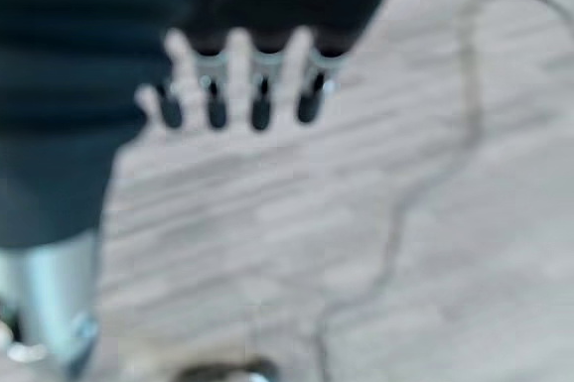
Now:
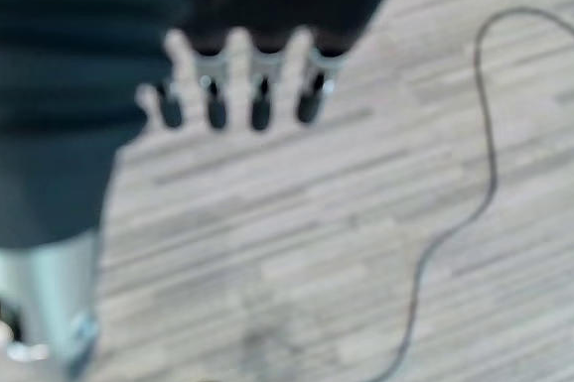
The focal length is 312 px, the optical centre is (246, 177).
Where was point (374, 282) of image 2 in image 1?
[359, 225]
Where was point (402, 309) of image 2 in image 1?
[384, 248]
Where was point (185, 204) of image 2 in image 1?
[188, 157]
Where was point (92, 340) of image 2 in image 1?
on the gripper
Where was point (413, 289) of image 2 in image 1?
[395, 231]
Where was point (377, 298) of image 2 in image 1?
[361, 238]
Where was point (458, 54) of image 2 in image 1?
[446, 26]
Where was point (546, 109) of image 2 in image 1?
[528, 75]
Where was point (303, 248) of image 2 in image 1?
[294, 195]
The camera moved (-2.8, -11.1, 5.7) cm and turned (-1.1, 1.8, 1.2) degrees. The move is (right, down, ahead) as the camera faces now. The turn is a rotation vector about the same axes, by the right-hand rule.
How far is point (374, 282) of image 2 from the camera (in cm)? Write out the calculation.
Match in image 1: (359, 225)
Lens distortion: small
Without the rotation = (359, 225) rotated by (1.1, -1.8, -1.2) degrees = (349, 216)
Shift in y = 216 - 282 = -66 px
Pixels from centre = 216 - 177 = 39 px
Depth = (focal length · move down - pixels from centre · move ahead) / shift = (312 · (-11.1) - 39 · 5.7) / (-66) = (-3463.2 - 222.3) / (-66) = -3685.5 / (-66) = 55.8 cm
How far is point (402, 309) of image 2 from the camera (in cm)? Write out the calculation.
Match in image 1: (384, 248)
Lens distortion: small
Without the rotation = (384, 248) rotated by (1.1, -1.8, -1.2) degrees = (373, 238)
Shift in y = 238 - 309 = -71 px
Pixels from centre = 238 - 177 = 61 px
Depth = (focal length · move down - pixels from centre · move ahead) / shift = (312 · (-11.1) - 61 · 5.7) / (-71) = (-3463.2 - 347.7) / (-71) = -3810.9 / (-71) = 53.7 cm
